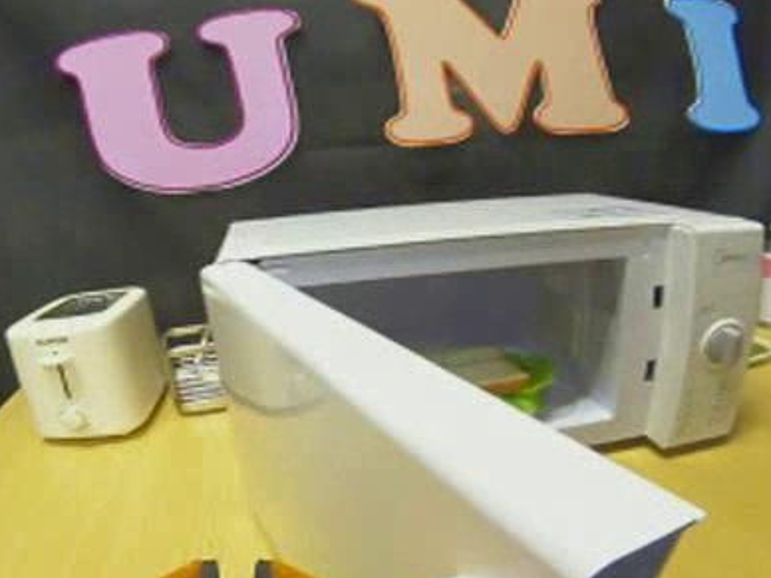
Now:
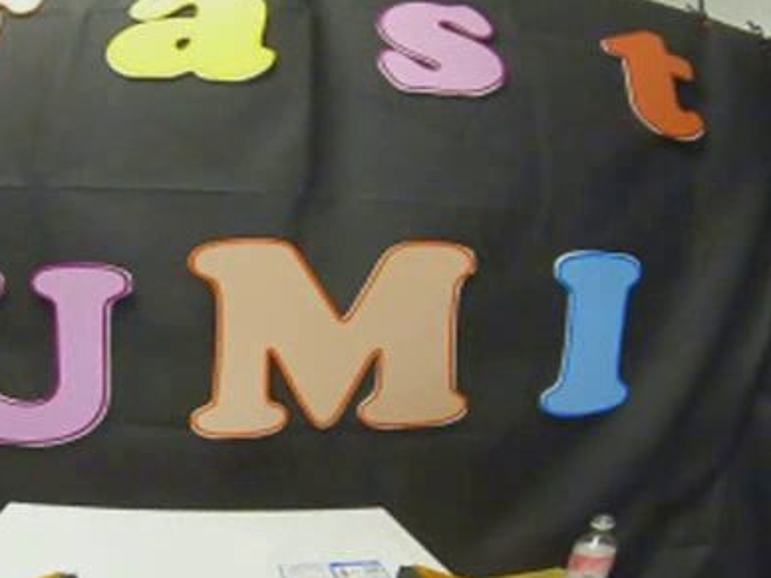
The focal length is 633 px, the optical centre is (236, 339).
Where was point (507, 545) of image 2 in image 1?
hidden
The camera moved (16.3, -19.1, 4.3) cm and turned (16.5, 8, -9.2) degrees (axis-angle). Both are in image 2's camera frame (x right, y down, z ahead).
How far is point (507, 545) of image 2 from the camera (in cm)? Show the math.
Match in image 1: hidden, so can't triangulate
Depth by eye ≈ 73.3 cm
